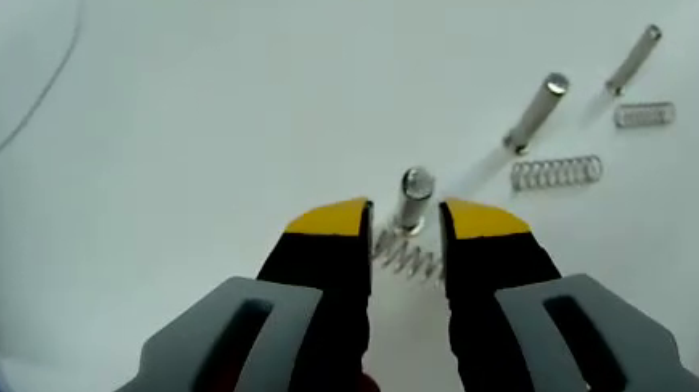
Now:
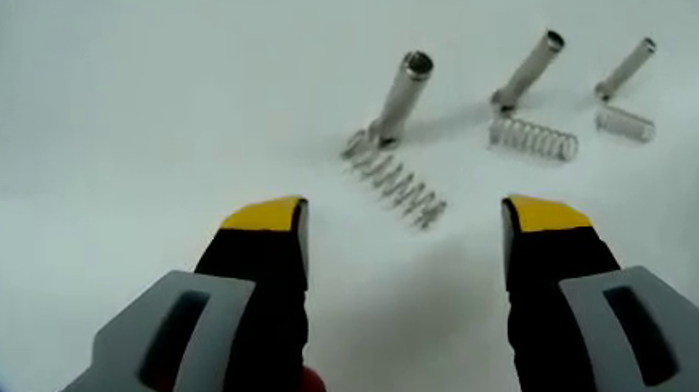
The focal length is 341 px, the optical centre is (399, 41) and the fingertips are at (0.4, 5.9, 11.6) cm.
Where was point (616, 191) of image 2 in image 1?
[645, 191]
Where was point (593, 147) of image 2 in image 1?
[616, 150]
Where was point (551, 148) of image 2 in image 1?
[576, 176]
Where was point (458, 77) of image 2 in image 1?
[464, 130]
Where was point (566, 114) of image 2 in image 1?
[582, 128]
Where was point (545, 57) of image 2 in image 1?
[550, 100]
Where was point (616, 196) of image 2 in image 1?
[645, 196]
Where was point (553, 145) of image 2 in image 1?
[577, 172]
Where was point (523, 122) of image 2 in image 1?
[541, 162]
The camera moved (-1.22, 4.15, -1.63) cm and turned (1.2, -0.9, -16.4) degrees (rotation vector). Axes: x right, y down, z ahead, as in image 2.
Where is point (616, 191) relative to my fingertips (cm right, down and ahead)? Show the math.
Same point in image 1: (645, 191)
Lens distortion: too large to triangulate
Depth ≈ 16.6 cm
Right of the camera ≈ 13.5 cm
Down from the camera ≈ 9.4 cm
From the fingertips = (right, down, depth) - fingertips = (13.5, 9.4, 16.6) - (0.4, 5.9, 11.6) = (13.1, 3.5, 5.0) cm
Is that point where the fingertips would close? no
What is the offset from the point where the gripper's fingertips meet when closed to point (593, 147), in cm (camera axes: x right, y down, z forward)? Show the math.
Same point in image 1: (616, 150)
Lens distortion: too large to triangulate
Depth ≈ 18.7 cm
Right of the camera ≈ 12.6 cm
Down from the camera ≈ 6.8 cm
From the fingertips = (right, down, depth) - fingertips = (12.6, 6.8, 18.7) - (0.4, 5.9, 11.6) = (12.2, 0.9, 7.1) cm
Is that point where the fingertips would close? no
